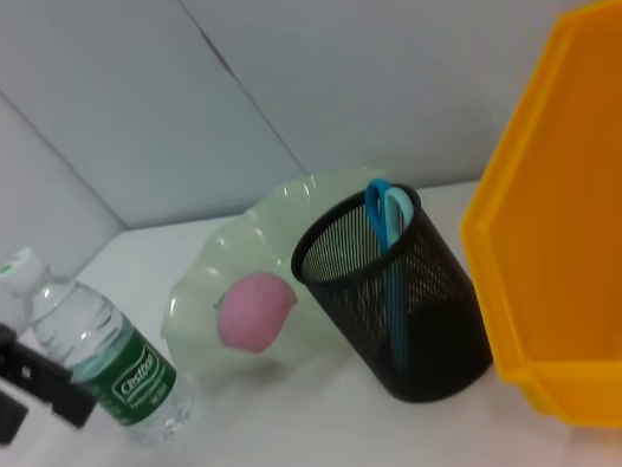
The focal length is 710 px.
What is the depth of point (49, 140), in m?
0.959
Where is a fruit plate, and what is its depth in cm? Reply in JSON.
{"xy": [258, 240], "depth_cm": 62.9}
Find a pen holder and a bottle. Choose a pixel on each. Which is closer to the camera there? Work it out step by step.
Pen holder: pixel (402, 305), depth: about 38.5 cm
Bottle: pixel (84, 332), depth: about 51.1 cm
Compare the depths: 38.5 < 51.1
Answer: pen holder
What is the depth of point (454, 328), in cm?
39.8
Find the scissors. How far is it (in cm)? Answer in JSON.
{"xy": [389, 207], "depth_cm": 39.3}
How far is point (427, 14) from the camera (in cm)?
48.7
